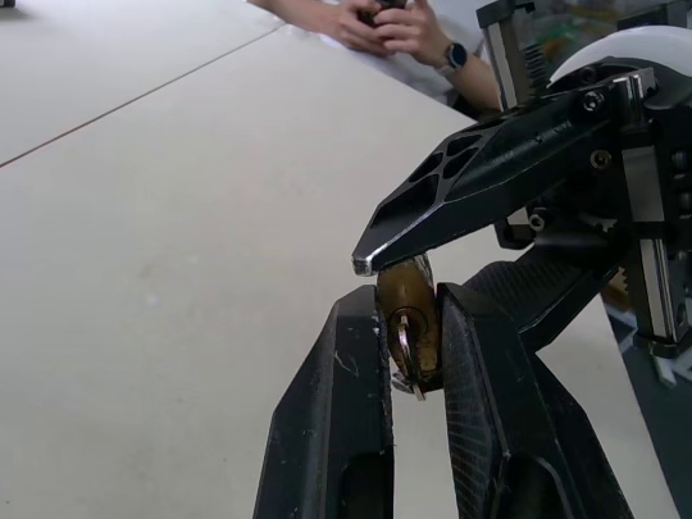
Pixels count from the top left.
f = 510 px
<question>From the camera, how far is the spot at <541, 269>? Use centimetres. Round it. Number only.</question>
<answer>14</answer>
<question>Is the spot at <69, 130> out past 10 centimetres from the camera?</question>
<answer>yes</answer>
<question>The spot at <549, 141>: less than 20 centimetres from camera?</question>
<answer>yes</answer>
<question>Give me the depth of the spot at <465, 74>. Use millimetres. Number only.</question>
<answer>822</answer>
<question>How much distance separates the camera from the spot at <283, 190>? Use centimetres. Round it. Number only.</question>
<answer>35</answer>
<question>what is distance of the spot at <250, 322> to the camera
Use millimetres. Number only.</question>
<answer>247</answer>
